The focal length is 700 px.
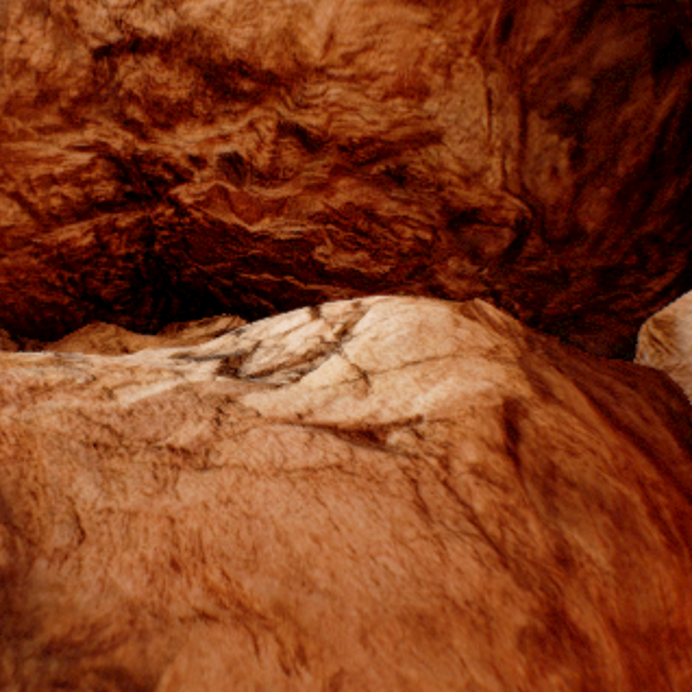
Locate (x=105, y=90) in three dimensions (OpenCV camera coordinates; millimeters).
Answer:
(-5782, -6099, 15785)

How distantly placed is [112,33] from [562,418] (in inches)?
517

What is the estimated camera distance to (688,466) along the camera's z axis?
7.87 meters

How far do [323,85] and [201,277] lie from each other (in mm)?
7262

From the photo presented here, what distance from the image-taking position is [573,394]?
7267mm

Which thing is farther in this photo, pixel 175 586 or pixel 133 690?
pixel 175 586

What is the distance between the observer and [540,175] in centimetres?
1632

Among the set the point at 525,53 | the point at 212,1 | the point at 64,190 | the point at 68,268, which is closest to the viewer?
the point at 212,1

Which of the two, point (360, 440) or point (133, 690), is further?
point (360, 440)

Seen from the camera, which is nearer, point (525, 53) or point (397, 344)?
point (397, 344)

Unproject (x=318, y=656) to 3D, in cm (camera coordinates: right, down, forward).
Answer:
(-20, 193, 439)

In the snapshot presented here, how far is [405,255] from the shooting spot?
18077 mm

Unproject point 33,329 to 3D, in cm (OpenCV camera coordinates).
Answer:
(-1019, -52, 2123)

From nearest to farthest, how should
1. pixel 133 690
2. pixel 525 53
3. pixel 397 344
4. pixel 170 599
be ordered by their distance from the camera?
1. pixel 133 690
2. pixel 170 599
3. pixel 397 344
4. pixel 525 53

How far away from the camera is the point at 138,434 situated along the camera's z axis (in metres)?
5.62

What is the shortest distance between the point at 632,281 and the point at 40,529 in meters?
16.8

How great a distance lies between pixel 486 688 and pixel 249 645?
147 cm

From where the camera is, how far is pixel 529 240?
17.3 meters

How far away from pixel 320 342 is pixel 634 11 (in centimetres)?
1261

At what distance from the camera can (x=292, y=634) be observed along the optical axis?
4472 mm

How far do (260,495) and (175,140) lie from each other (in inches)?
515

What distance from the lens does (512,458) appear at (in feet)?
20.7

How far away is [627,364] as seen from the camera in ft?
29.6
